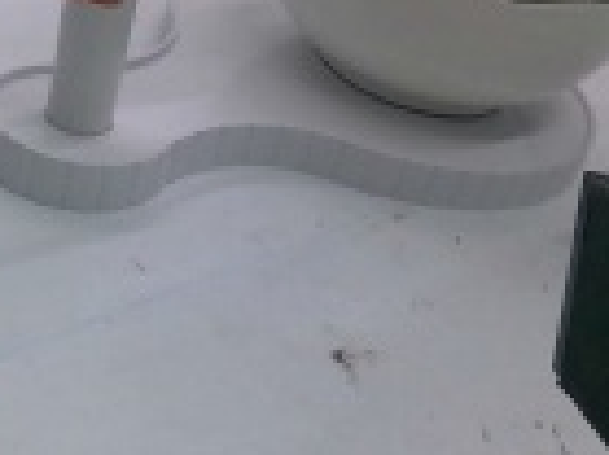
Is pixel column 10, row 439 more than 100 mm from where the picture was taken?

yes

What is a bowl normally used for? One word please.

Food

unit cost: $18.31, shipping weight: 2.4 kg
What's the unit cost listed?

The unit cost is $18.31.

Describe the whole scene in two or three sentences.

A pale platform with a curvy edge sits on a white surface that has some dark specks and smudges. On it are a rounded off-white object at the upper right and an upright light cylinder at the upper left, both cut off by the top of the frame. A dark, angular shape pokes in from the right edge.

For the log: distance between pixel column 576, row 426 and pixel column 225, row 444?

96 mm

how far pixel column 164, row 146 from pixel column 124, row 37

35 mm

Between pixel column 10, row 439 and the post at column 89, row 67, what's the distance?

113 mm

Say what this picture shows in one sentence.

A close-up of a white surface with a wavy-edged pale platform holding a round white bowl-like object and an upright light grey cylinder.

